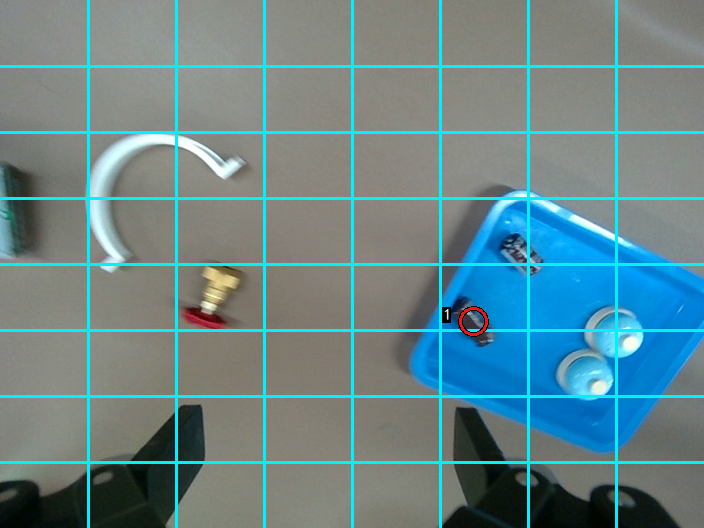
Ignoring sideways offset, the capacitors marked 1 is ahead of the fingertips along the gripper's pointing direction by 14 inches.
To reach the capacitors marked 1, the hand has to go right.
